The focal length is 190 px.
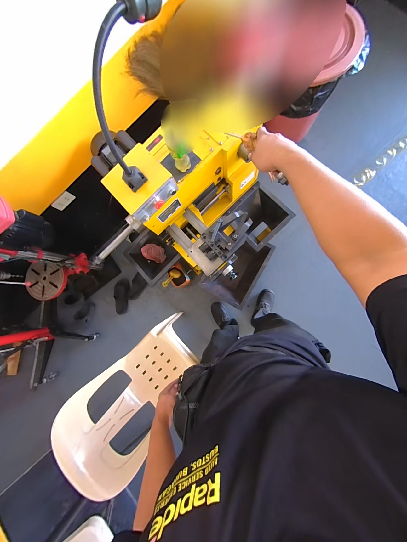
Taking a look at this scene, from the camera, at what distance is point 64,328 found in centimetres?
143.1

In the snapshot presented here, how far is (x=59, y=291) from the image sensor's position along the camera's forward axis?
1192 mm

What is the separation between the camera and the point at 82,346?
1537 mm

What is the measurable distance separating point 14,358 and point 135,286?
112.9 centimetres

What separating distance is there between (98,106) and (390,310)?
0.667 metres

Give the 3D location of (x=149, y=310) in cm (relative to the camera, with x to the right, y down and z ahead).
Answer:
(-44.0, 32.0, 150.8)

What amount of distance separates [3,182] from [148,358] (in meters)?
1.031

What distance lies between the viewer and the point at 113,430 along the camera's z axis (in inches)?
31.90

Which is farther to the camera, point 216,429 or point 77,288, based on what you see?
point 77,288

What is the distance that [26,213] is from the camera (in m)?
0.770

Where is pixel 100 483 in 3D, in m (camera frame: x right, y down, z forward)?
(-0.359, 0.743, 0.649)

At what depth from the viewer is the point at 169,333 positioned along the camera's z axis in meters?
1.001

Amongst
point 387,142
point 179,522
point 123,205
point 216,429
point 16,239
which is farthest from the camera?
point 387,142

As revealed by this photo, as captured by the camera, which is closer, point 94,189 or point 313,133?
point 94,189

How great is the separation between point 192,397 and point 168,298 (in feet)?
3.416

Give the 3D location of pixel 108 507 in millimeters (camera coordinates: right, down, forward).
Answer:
(-412, 1032, 810)

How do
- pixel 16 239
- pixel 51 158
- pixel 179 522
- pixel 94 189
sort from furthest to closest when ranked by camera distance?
pixel 94 189 → pixel 51 158 → pixel 16 239 → pixel 179 522

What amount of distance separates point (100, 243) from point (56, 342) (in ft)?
2.787

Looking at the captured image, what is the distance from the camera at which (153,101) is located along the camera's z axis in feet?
3.167

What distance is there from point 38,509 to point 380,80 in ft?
11.100

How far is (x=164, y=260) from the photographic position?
1161 millimetres

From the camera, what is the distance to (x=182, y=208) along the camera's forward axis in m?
0.824

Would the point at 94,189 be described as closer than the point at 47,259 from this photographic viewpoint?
No
